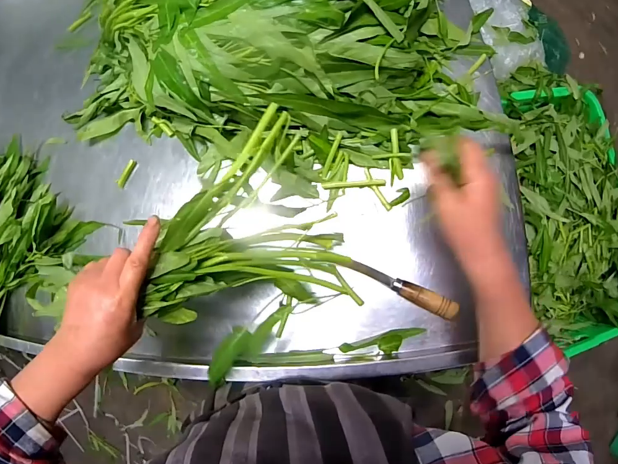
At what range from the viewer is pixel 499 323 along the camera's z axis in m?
0.320

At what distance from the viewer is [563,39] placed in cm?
85.9

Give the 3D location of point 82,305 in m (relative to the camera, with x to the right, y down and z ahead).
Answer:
(-0.189, 0.068, 0.279)

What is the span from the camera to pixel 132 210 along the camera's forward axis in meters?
0.531

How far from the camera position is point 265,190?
503 millimetres

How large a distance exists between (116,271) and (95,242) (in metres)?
0.301

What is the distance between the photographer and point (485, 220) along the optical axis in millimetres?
312

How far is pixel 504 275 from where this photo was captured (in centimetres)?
31.3

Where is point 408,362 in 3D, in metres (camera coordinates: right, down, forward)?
(0.122, 0.163, 0.442)

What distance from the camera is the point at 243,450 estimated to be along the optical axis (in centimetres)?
23.3

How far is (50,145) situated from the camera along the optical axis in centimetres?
56.7

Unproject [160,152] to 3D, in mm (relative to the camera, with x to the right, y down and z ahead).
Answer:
(-226, -116, 540)

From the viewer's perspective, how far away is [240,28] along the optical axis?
0.413 meters

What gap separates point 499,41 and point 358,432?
950 millimetres
